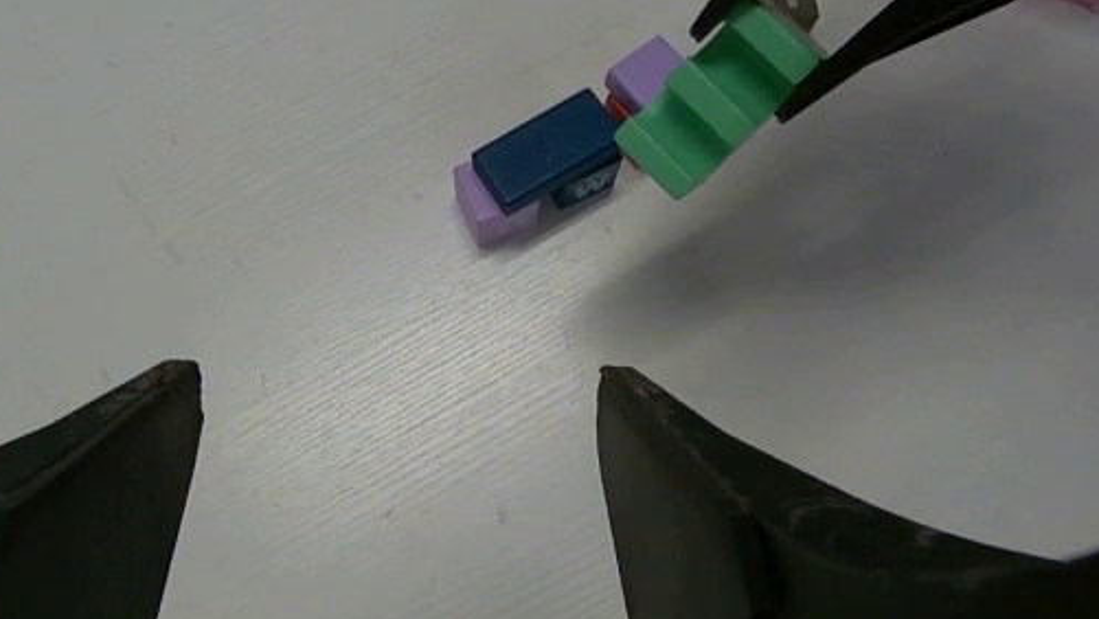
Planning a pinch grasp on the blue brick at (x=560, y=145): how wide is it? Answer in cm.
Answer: 3.3 centimetres
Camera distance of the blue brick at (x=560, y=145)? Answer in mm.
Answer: 365 millimetres
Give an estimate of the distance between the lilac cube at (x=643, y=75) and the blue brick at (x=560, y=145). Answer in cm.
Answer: 4.9 centimetres
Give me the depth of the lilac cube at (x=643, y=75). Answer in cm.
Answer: 37.2 centimetres
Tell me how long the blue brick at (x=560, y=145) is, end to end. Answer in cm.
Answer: 6.2 centimetres
